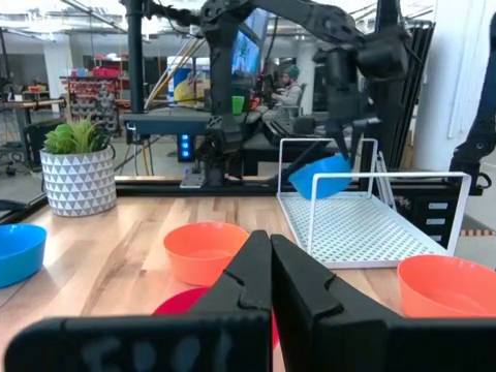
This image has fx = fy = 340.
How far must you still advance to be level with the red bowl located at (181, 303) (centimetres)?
18 centimetres
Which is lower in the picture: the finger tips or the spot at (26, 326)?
the spot at (26, 326)
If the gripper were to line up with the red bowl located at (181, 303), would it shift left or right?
left
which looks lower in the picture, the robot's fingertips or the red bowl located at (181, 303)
the red bowl located at (181, 303)
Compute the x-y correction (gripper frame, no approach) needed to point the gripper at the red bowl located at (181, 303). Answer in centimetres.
left by 7 centimetres; down by 17 centimetres
